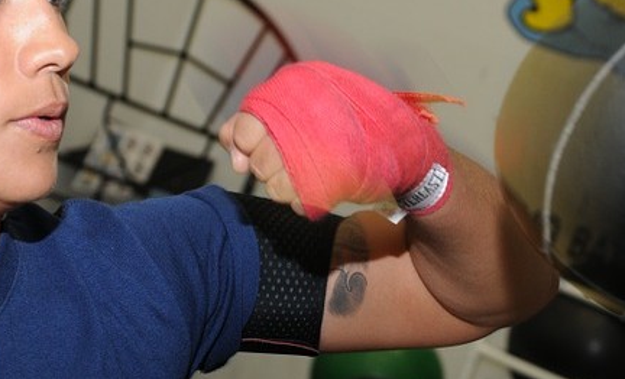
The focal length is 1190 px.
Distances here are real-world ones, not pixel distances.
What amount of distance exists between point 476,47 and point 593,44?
2529mm

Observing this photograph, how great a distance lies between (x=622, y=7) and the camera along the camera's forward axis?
3.28 ft

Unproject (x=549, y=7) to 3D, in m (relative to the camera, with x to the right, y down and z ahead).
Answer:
(0.67, -0.51, 3.38)

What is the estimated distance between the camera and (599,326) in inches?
111

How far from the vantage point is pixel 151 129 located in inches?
154

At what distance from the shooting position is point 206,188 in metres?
1.27

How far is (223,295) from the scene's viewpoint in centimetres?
120

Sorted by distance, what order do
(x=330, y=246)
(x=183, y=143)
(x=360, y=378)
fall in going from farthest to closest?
(x=183, y=143)
(x=360, y=378)
(x=330, y=246)

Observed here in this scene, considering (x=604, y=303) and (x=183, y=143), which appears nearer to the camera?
(x=604, y=303)

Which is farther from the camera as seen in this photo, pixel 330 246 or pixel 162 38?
pixel 162 38

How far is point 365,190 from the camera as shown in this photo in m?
1.03

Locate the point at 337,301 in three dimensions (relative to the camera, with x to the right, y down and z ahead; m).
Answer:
(0.03, 0.12, 1.25)

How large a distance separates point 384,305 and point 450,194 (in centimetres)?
18

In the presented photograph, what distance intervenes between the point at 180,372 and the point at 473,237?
31cm

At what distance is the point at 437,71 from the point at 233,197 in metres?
2.31

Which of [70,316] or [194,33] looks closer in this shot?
[70,316]

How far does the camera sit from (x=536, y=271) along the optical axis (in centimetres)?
122

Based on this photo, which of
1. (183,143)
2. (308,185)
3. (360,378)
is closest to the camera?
(308,185)

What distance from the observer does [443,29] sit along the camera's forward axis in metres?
3.54

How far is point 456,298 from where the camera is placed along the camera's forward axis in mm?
1217

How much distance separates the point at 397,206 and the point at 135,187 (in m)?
2.53

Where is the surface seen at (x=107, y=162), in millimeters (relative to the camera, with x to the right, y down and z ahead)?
(-633, -83, 3654)

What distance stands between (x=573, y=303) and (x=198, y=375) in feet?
4.59
